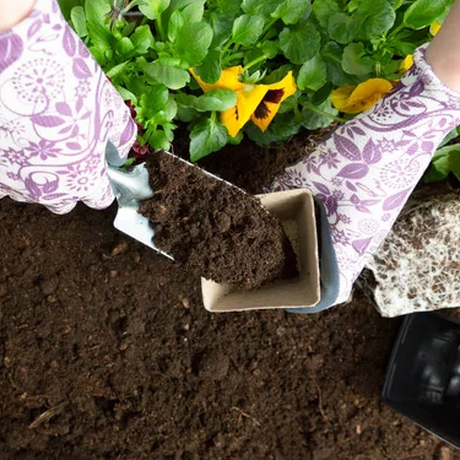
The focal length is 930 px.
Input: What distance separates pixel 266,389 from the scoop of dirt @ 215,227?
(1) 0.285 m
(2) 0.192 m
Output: (2)
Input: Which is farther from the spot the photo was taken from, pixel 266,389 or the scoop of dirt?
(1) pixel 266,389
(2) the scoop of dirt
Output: (1)
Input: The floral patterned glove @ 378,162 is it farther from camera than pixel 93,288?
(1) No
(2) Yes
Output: (1)
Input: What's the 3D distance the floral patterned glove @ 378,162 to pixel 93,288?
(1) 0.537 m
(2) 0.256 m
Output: (2)
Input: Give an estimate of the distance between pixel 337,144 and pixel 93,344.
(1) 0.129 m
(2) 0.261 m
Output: (2)
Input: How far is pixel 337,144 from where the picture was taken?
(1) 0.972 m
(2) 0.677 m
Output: (2)
